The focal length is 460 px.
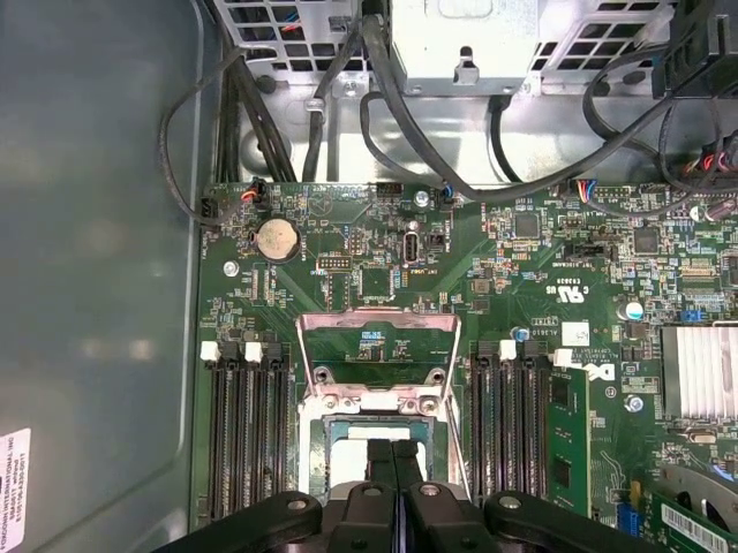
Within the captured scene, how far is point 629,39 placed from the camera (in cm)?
21.2

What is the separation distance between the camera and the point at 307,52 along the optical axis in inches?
8.86

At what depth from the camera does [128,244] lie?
0.555ft

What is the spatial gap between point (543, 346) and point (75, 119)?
207 mm

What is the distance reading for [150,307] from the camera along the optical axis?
0.19m

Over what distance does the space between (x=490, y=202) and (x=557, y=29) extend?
8.2 cm

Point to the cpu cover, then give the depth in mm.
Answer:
[337, 320], 216 mm

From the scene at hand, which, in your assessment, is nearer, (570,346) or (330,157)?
(570,346)

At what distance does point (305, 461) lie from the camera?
0.22 metres

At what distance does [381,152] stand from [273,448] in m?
0.16

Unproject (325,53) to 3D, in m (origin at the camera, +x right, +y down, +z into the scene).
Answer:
(-0.020, -0.113, 0.226)

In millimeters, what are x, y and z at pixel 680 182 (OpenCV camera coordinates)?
(147, -46, 212)

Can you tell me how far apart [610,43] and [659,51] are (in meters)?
0.02

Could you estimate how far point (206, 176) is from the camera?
0.24 m

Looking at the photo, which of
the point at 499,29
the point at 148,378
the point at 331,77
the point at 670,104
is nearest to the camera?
the point at 499,29

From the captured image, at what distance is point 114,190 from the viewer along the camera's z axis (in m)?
0.16

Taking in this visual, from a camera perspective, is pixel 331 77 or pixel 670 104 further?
pixel 331 77

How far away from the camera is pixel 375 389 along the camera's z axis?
0.21m
